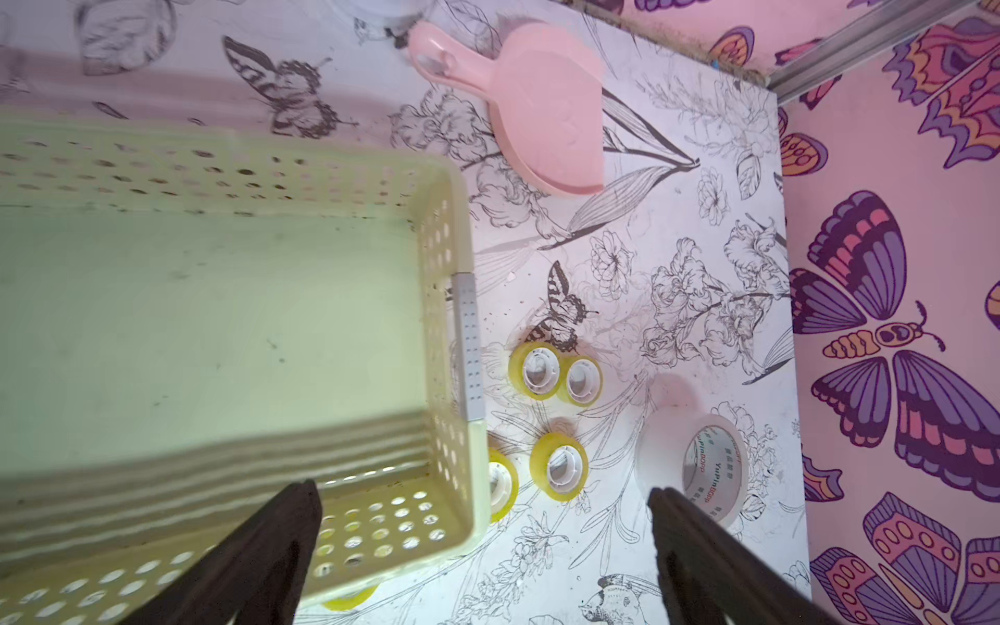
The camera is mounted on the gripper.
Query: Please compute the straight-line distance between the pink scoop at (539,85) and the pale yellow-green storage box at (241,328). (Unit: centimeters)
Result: 31.1 centimeters
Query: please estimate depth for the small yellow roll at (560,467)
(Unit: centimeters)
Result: 31.0 centimeters
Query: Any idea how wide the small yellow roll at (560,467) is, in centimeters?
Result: 5.1 centimeters
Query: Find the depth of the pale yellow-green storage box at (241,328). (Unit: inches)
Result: 9.0 inches
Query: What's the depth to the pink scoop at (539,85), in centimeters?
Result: 32.7 centimeters
